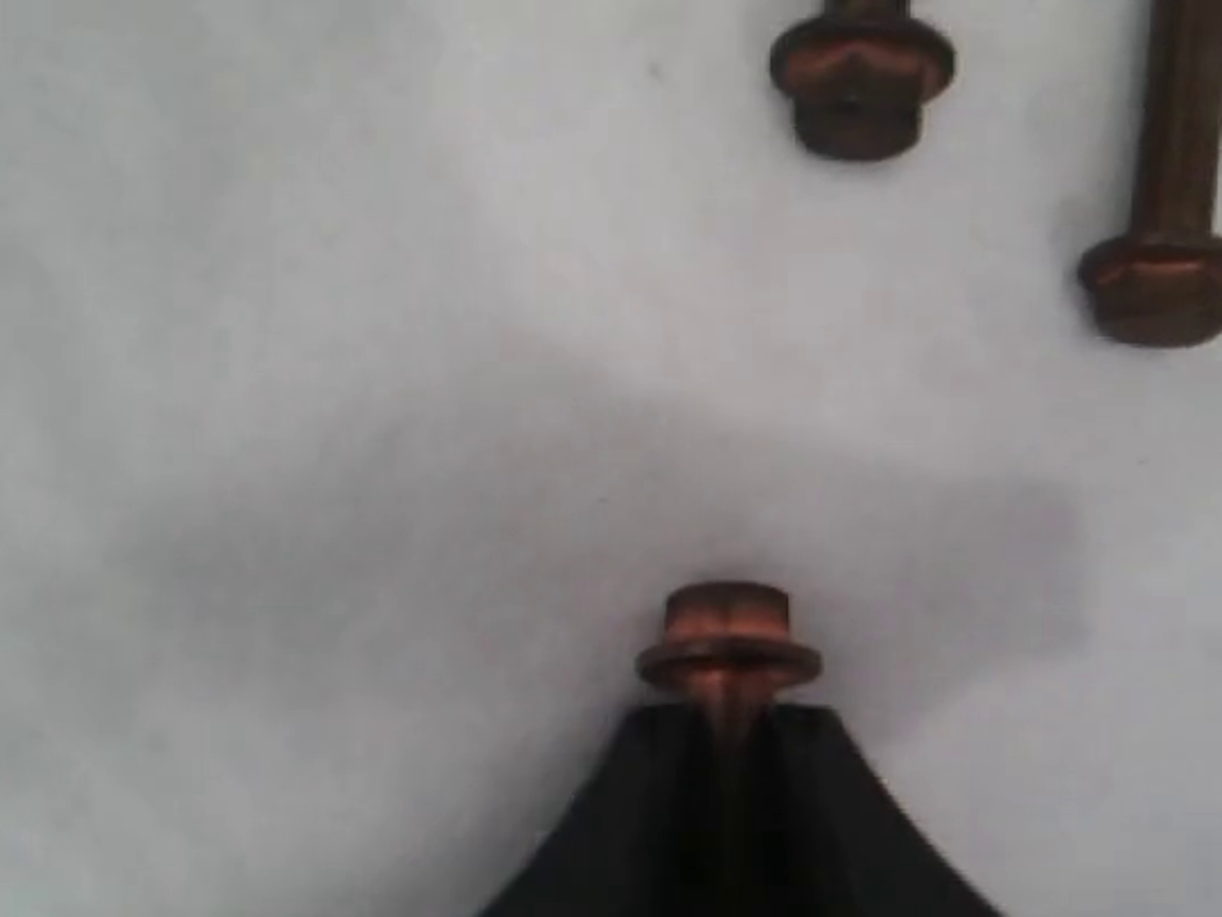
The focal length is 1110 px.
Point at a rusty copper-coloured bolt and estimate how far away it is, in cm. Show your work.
Position in the image: (859, 68)
Edge pixels: (773, 80), (952, 80)
Size in pixels = 952 − 773 = 179 px
True size ≈ 1.8 cm
Depth = focal length × true size ÷ size in pixels = 1110 × 1.8 ÷ 179 = 11.2 cm
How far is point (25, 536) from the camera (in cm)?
10.1
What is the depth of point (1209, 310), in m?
0.126
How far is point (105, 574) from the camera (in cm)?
10.3
